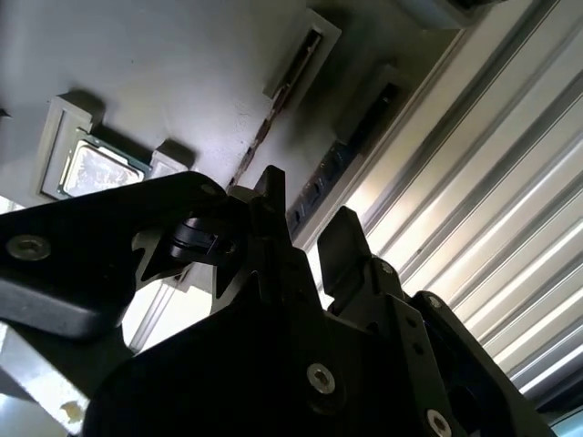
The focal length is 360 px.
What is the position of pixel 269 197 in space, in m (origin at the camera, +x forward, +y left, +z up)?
(0.123, 0.007, 0.007)

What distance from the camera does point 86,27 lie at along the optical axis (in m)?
0.153

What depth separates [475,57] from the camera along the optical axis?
0.531 feet

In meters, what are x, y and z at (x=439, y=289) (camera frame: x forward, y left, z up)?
(0.222, -0.092, -0.045)

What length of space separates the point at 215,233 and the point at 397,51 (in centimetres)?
11.7

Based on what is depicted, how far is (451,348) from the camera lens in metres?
0.097

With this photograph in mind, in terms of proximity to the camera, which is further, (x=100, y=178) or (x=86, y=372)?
(x=100, y=178)

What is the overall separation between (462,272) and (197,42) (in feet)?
0.625

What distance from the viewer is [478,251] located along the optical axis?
209 mm

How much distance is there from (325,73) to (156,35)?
2.95 inches

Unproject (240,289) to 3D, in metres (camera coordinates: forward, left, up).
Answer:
(0.094, 0.013, -0.019)

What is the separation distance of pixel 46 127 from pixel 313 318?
0.158 metres

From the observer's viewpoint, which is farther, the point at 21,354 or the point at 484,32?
the point at 484,32

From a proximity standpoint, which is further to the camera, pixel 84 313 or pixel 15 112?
pixel 15 112

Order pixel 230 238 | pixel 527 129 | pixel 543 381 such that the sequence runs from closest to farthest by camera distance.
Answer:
pixel 230 238, pixel 527 129, pixel 543 381

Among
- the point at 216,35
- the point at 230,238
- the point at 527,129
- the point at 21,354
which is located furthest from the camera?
the point at 527,129

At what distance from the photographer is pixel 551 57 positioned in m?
0.161

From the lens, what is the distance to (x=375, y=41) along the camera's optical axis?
15.4 cm

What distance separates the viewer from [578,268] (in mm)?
213

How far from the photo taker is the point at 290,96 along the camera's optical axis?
0.514 feet

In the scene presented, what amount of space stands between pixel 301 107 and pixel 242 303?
4.41 inches

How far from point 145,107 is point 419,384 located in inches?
6.29

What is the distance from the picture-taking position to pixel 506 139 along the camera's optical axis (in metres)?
0.179
